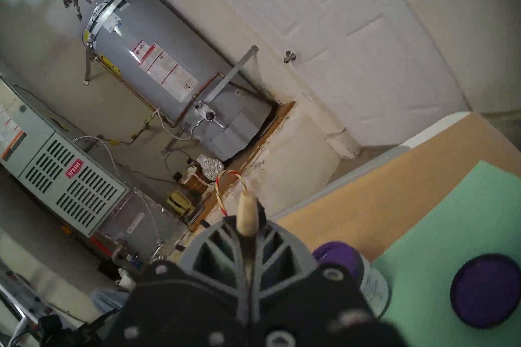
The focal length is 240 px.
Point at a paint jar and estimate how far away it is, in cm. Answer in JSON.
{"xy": [374, 288], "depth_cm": 23.0}
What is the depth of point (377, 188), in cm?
37.4
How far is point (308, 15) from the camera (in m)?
1.149
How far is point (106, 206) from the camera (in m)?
1.300
